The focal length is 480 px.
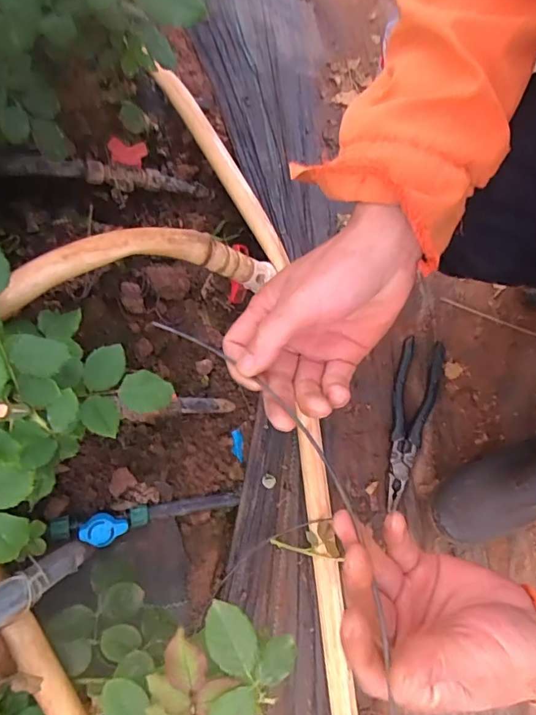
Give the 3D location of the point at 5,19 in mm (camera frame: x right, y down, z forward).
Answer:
(-206, -264, 375)

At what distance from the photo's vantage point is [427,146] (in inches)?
10.73

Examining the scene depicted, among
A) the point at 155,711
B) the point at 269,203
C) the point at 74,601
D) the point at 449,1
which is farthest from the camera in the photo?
the point at 269,203

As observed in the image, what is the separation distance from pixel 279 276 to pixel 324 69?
1.958 ft

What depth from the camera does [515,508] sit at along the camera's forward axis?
1.807ft

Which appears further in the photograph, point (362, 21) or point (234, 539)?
point (362, 21)

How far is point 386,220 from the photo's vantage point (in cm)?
27.5

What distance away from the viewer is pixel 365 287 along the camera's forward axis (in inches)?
10.66

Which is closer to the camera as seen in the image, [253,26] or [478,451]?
[478,451]

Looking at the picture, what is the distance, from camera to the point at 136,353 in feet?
1.869

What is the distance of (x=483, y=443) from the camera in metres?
0.616

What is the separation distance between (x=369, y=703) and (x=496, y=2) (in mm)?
692

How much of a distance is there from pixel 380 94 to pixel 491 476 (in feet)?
1.434

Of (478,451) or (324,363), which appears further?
(478,451)

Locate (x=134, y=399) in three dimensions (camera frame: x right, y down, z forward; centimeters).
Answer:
(-10.7, 3.3, 37.9)

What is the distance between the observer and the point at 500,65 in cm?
27.6

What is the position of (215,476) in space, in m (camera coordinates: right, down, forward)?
(-0.064, 0.144, 0.575)

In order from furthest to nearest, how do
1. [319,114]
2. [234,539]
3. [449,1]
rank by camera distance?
[319,114], [234,539], [449,1]

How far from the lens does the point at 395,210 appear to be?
275 mm

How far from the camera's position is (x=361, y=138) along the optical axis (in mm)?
293

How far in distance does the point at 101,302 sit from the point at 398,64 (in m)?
0.404

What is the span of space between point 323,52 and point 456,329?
47.7cm

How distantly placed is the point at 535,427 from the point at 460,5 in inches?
20.37
